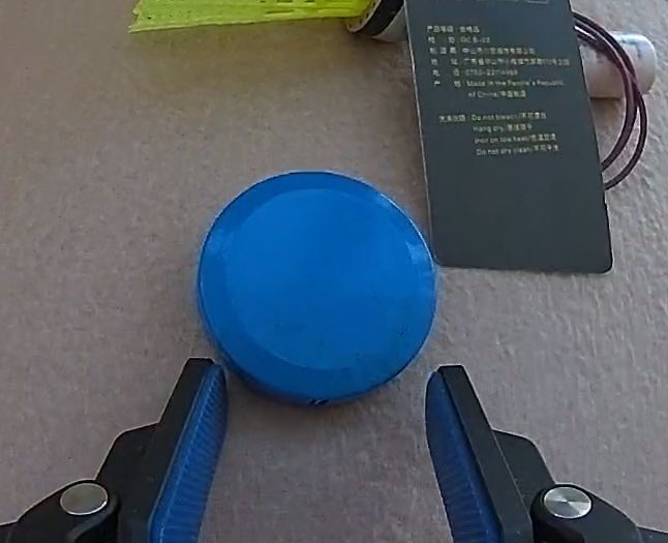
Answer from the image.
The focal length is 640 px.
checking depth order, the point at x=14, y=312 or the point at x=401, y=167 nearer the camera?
the point at x=14, y=312
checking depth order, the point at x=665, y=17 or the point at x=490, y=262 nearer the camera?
the point at x=490, y=262
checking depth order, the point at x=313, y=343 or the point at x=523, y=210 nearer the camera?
the point at x=313, y=343
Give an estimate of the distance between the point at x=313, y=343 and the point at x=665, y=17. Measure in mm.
190 mm
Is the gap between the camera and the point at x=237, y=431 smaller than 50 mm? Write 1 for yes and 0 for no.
0
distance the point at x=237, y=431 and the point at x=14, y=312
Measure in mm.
54 mm
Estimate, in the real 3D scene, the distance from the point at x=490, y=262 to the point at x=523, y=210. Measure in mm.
16 mm
